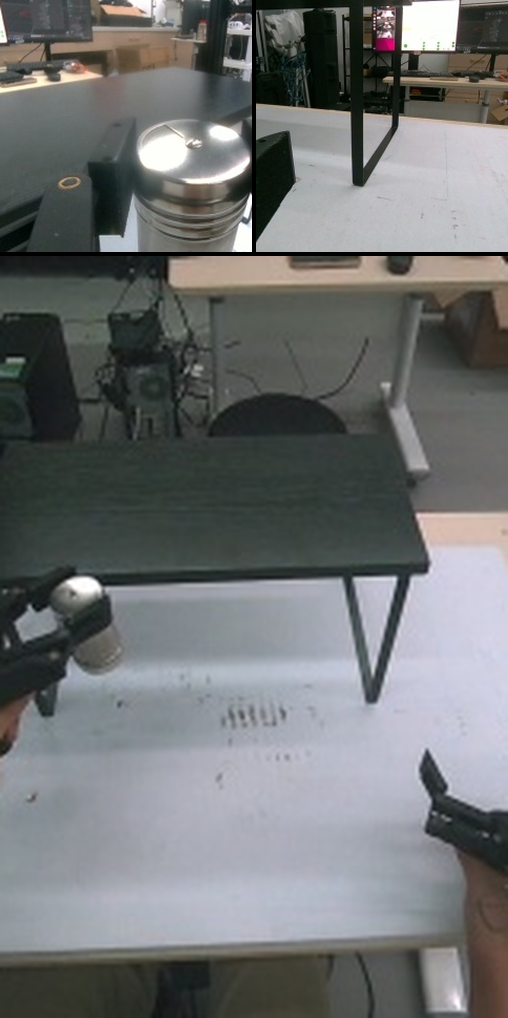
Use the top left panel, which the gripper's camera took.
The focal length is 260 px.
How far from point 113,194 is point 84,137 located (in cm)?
12.8

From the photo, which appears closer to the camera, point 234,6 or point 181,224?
point 181,224

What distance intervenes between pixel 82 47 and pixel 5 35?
1.178 metres

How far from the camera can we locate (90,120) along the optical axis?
22.9 centimetres

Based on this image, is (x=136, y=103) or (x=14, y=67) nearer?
(x=136, y=103)

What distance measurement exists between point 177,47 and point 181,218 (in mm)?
3205

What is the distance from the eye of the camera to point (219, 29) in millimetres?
1294

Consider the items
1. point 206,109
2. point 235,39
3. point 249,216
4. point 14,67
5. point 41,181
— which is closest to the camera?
point 41,181

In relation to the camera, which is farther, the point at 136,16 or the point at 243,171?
the point at 136,16

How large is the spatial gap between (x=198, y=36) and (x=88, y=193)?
2.921 m

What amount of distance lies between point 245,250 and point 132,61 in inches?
93.56

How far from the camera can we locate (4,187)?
14.2 centimetres

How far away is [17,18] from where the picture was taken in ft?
5.112

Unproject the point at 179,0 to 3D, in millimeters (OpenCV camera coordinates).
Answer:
(726, -1714, 3478)

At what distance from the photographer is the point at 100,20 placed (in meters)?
2.864

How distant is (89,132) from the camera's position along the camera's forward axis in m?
0.205

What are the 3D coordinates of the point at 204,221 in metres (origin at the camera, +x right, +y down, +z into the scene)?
(0.021, 0.026, 0.067)

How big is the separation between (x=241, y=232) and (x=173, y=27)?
3.139 m

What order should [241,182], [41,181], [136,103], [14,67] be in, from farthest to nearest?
[14,67]
[136,103]
[41,181]
[241,182]

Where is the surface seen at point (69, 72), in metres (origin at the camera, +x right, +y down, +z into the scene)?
(-0.322, -0.316, 1.578)

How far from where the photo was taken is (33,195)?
0.420 ft

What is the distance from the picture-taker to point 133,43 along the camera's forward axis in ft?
9.564

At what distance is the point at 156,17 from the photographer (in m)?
3.459
